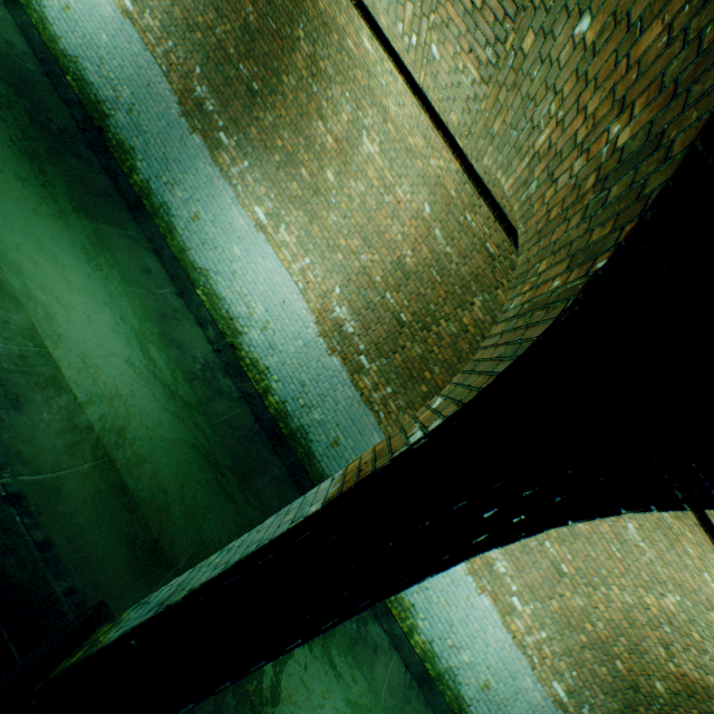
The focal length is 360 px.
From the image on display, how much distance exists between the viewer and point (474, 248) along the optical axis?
486cm

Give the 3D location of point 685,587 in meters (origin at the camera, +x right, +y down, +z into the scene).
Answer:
(4.41, 3.09, 4.79)

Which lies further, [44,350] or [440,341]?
[440,341]

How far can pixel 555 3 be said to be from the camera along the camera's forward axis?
206cm

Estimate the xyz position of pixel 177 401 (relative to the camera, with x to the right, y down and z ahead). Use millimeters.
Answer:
(-2616, 644, 5215)

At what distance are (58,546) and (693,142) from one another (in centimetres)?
371

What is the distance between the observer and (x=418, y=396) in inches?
251

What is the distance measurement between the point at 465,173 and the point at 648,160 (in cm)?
290

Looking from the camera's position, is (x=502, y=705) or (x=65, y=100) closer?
(x=502, y=705)

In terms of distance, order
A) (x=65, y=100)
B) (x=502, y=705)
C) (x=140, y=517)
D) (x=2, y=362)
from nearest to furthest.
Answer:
(x=2, y=362) < (x=140, y=517) < (x=502, y=705) < (x=65, y=100)

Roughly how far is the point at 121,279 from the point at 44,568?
469 cm

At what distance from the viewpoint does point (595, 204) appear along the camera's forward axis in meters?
1.57

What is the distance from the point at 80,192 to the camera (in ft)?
19.7

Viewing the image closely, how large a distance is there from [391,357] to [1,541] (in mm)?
5237

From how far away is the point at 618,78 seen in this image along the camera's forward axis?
5.32ft

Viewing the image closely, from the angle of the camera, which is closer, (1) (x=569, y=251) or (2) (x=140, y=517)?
(1) (x=569, y=251)

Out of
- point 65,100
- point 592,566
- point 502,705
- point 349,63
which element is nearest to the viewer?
point 349,63

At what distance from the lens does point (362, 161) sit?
5.77 m

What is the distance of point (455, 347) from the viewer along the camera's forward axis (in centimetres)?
591

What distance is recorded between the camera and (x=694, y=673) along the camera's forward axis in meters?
5.32

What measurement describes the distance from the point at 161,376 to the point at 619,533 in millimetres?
7120

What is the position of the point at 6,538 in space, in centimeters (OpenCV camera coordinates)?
(-202, 104, 205)

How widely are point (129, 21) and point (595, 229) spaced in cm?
976
